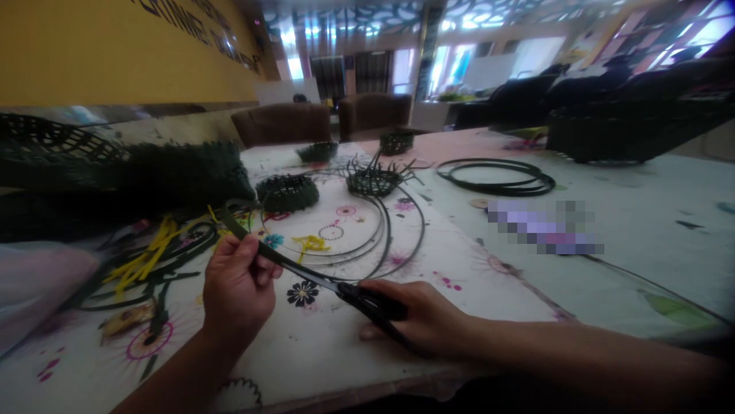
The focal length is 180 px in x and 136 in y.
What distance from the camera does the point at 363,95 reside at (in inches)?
58.31

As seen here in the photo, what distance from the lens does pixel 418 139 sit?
1.09 meters

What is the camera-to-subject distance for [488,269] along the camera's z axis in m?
0.32

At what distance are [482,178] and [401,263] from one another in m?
0.49

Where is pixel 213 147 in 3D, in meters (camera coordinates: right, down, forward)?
(-0.344, -0.178, 0.356)

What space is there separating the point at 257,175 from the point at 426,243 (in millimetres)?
736

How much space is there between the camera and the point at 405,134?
0.83 m

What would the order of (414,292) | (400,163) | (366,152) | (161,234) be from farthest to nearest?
(366,152) > (400,163) > (161,234) > (414,292)

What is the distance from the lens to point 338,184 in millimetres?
609

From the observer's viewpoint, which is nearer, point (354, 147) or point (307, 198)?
point (307, 198)

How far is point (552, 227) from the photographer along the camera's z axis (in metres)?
0.42

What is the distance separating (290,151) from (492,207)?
96.6 cm

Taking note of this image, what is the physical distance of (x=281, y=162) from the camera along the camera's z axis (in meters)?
0.83

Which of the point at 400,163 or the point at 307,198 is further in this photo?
the point at 400,163

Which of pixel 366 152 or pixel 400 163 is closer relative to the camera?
pixel 400 163

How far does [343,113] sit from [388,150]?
3.239 ft

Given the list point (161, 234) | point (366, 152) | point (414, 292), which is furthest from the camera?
point (366, 152)

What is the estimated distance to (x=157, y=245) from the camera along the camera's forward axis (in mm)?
323

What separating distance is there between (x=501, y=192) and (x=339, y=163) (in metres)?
0.59

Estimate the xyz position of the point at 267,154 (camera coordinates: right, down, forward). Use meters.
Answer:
(-0.560, -0.388, 0.936)

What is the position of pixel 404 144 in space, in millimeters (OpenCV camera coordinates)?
(157, -361, 834)

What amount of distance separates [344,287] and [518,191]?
1.947 ft

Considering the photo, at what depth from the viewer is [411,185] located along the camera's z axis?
0.59 metres
